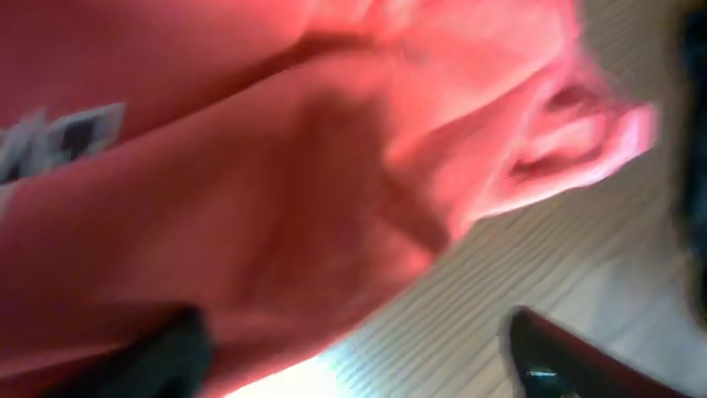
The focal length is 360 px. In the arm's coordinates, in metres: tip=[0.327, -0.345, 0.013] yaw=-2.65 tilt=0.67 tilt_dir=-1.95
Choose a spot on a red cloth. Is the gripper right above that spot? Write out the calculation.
Red cloth: at (277, 166)
Going straight down, the gripper lands at: (316, 302)
Error right in the image: about -0.012 m
Error up in the image: about 0.043 m
Image right, in the arm's axes = (cos(yaw), sin(yaw)) = (cos(-2.65), sin(-2.65)) = (-0.882, -0.472)
Image up, in the arm's axes = (-sin(yaw), cos(yaw)) = (0.472, -0.882)
Move = error right * image right + error up * image up = -0.012 * (-0.882, -0.472) + 0.043 * (0.472, -0.882) = (0.031, -0.032) m
Goal = tip + move = (0.327, -0.345) + (0.031, -0.032) = (0.358, -0.377) m
Distance to move = sqrt(0.031^2 + (-0.032)^2) = 0.045 m
Lined up (within 0.02 m)? 0.045 >= 0.02, so no
